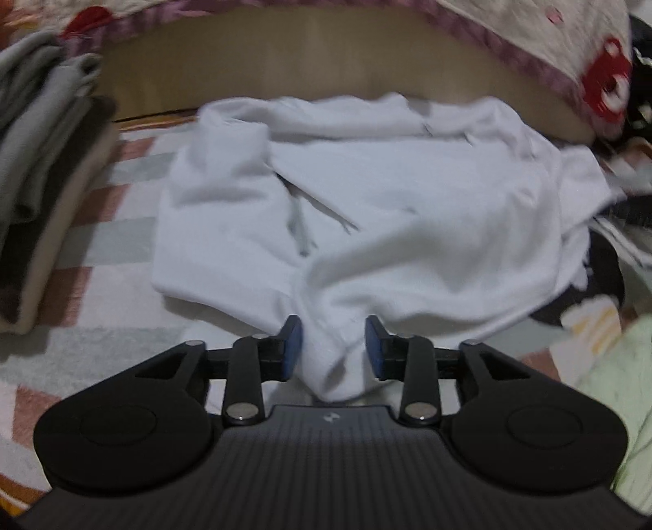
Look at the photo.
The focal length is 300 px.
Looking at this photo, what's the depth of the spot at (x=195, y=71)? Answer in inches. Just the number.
16
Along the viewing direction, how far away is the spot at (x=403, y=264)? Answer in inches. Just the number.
8
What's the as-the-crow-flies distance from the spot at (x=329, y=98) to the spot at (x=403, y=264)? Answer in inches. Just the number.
16
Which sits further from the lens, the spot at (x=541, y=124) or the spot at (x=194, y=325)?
spot at (x=541, y=124)
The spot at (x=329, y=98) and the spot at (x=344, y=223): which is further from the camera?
spot at (x=329, y=98)
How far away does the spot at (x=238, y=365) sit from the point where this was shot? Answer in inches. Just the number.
3
